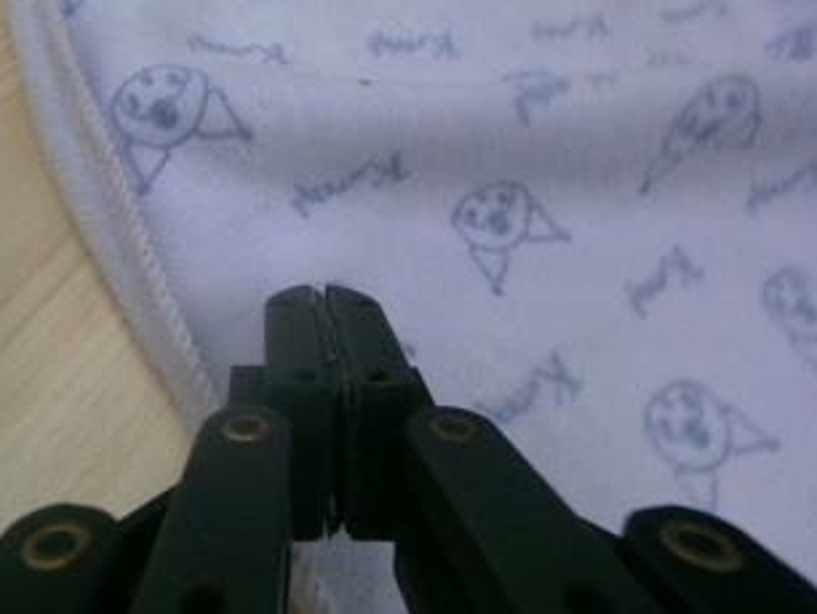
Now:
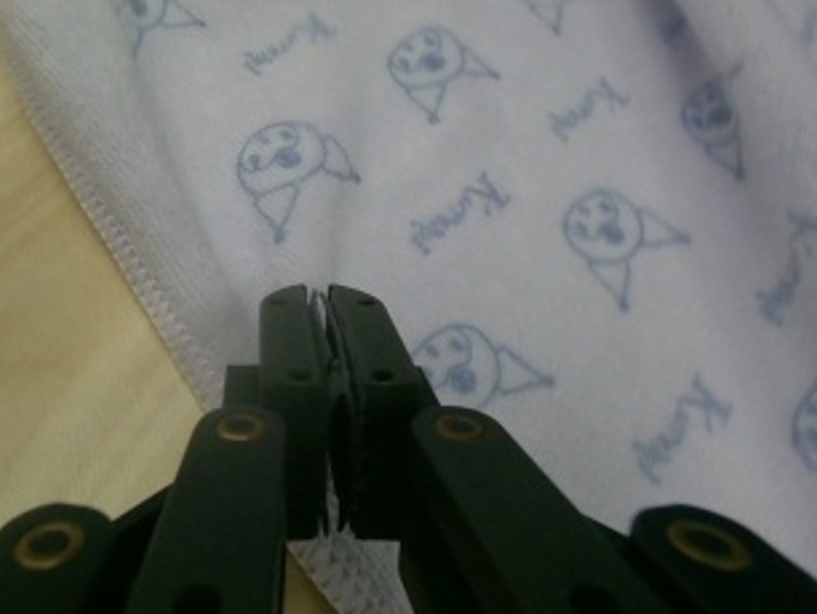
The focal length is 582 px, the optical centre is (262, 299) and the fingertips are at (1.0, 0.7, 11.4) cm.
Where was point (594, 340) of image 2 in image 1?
[465, 317]
